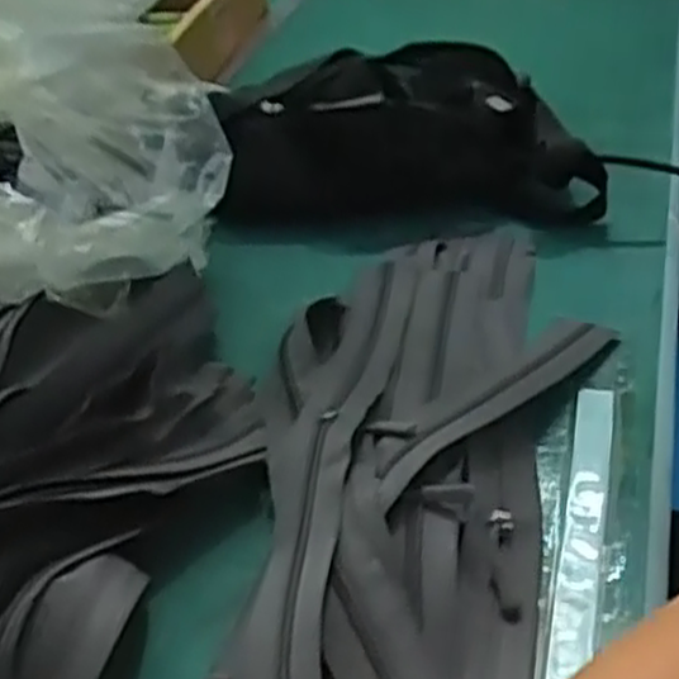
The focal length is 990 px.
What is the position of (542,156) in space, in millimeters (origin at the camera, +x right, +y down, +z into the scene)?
(135, -121, 644)

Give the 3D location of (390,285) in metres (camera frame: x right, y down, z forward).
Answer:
(0.032, -0.034, 0.618)

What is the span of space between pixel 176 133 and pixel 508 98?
24.2 centimetres

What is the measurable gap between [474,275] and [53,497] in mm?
293

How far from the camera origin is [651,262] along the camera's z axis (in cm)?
63.1

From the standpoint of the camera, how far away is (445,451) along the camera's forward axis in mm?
478

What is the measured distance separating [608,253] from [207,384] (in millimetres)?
274

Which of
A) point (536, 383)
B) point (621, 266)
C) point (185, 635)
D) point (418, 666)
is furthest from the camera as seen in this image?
point (621, 266)

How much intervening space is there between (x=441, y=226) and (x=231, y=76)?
33.1 centimetres

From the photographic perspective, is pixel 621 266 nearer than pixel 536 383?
No

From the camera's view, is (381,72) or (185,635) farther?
(381,72)

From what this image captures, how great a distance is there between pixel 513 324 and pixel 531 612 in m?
0.20

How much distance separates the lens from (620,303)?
59.4cm

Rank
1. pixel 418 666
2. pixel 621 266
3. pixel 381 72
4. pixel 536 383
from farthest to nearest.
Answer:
pixel 381 72 > pixel 621 266 > pixel 536 383 > pixel 418 666

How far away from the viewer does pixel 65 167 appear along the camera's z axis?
63.3 centimetres

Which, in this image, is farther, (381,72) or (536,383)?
(381,72)

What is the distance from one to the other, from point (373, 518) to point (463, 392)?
0.11 metres

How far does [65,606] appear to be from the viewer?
0.43 metres

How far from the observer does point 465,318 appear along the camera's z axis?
58.8cm

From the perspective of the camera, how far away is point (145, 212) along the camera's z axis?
1.974 feet

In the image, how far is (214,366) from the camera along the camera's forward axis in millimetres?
579

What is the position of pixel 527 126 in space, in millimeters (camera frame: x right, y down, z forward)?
(135, -153, 696)

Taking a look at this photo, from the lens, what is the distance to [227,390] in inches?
22.52
